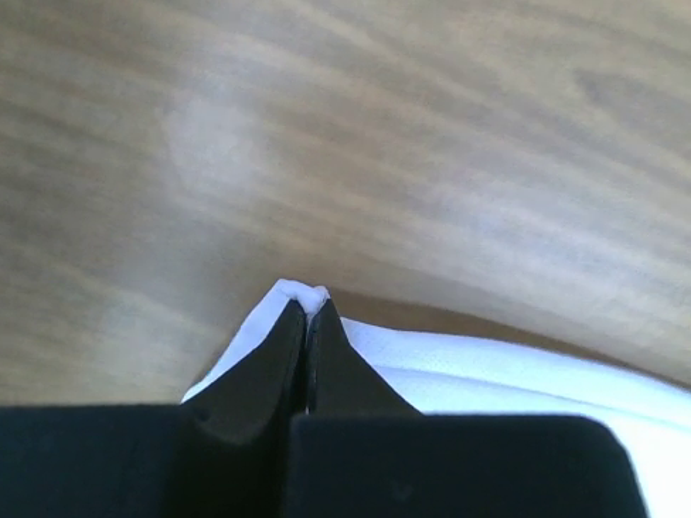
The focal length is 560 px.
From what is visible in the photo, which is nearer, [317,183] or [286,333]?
[286,333]

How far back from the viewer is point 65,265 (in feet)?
0.560

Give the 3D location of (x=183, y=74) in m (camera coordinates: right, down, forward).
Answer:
(-0.048, -0.055, 0.161)

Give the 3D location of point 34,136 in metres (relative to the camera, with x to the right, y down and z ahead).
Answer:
(-0.093, -0.037, 0.162)

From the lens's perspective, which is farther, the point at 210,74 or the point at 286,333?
the point at 210,74

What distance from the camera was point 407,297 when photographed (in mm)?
180

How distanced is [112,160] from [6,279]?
5.1cm

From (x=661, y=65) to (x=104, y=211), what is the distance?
17.8cm

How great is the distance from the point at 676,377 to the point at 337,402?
16.2 cm

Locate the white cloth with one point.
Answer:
(302,295)

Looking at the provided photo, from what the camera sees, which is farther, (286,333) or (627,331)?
(627,331)

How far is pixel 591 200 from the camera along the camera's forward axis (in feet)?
0.582

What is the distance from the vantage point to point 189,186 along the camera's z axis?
0.168m

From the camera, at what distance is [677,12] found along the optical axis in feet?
0.548

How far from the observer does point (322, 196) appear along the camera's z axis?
6.75 inches

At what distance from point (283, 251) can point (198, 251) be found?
0.027 meters

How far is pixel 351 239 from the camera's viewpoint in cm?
17.5

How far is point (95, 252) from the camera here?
0.171 meters
